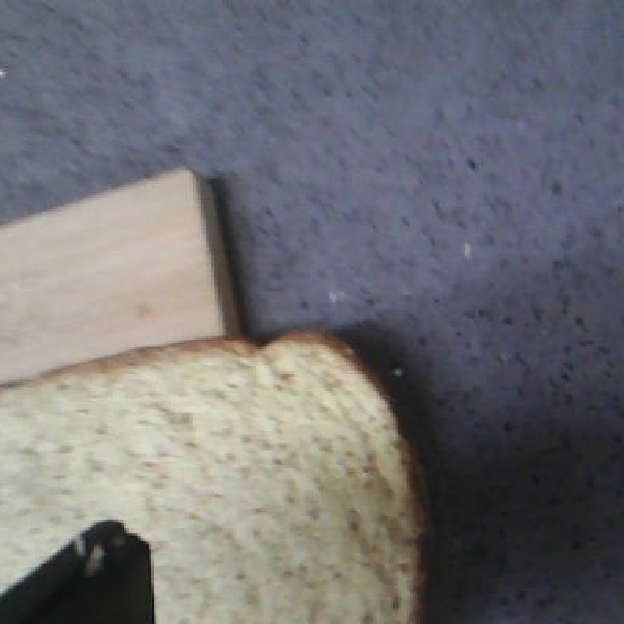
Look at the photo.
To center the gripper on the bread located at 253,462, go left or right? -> left
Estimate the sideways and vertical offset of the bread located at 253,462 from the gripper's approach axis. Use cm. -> left: 3.6 cm, then down: 2.3 cm
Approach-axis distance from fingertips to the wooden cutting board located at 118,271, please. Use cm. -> about 13.0 cm
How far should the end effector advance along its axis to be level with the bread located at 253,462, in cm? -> about 7.8 cm
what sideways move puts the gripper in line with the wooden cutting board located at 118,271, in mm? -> left: 83 mm
